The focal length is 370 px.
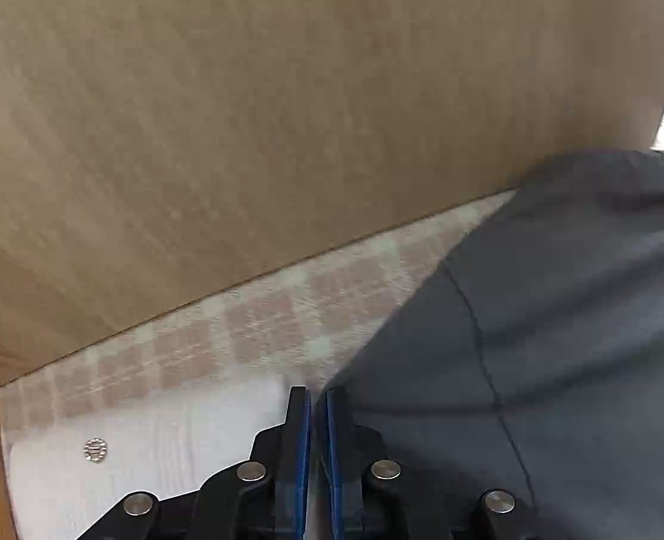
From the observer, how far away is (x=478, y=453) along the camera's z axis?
111mm

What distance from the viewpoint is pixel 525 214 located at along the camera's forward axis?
0.147 m

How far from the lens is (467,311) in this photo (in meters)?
0.134

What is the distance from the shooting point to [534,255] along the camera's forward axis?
14.2cm

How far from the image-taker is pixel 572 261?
139 millimetres

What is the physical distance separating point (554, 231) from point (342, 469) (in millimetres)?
139

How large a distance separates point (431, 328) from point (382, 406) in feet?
0.113

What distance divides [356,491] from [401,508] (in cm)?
1.1

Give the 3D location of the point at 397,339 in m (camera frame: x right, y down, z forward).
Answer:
(0.024, 0.025, 0.131)

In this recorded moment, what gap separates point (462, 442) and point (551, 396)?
0.041m

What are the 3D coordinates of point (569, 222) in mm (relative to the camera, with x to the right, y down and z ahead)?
(112, -24, 146)

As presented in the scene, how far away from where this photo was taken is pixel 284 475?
67 mm

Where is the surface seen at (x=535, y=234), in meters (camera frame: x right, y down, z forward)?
(0.090, -0.017, 0.145)

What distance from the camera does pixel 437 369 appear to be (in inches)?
4.96

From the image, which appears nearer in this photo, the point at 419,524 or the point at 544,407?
the point at 419,524

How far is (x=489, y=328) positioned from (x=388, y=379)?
4.4cm

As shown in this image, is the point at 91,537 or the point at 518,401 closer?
the point at 91,537

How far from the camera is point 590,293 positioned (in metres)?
0.132

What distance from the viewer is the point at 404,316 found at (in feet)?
0.439

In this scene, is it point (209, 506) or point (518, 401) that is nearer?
point (209, 506)

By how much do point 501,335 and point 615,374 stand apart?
2.17 inches
